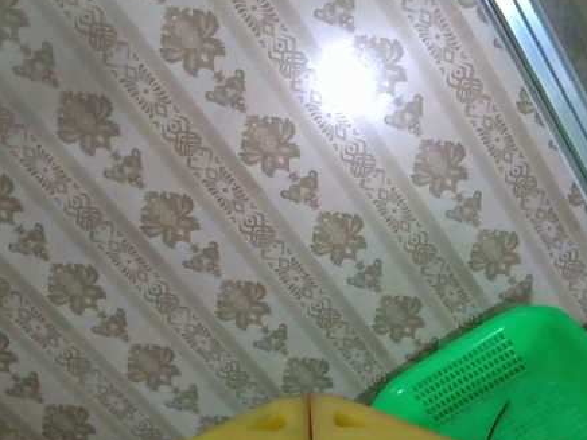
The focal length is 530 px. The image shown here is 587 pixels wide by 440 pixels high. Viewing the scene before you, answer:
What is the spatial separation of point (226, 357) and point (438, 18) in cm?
46.2

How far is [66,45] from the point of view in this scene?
53.3cm

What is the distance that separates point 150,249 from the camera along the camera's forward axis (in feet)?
1.99

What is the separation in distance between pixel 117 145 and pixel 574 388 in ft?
1.89

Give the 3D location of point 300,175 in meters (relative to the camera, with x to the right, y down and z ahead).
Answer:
(0.008, -0.050, 0.590)

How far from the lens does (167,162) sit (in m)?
0.58

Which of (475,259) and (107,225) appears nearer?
(107,225)

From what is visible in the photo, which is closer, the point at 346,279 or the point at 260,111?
the point at 260,111

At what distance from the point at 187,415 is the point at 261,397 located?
0.10 meters

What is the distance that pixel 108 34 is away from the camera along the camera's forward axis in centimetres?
53.2

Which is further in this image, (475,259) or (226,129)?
(475,259)

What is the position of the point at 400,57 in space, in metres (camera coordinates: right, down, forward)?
(0.114, -0.173, 0.555)

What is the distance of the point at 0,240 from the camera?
59.1 centimetres

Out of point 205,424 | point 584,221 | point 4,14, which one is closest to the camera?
point 4,14

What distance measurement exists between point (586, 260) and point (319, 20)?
436mm

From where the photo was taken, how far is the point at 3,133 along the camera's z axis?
556mm

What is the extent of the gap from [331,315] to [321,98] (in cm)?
26.1

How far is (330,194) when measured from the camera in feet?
1.96

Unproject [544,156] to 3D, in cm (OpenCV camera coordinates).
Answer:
(29.0, -7.3, 59.9)

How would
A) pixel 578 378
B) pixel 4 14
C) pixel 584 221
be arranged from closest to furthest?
pixel 4 14 < pixel 578 378 < pixel 584 221

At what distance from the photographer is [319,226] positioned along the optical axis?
610 millimetres

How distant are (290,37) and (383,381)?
1.440 ft

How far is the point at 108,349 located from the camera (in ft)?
2.11
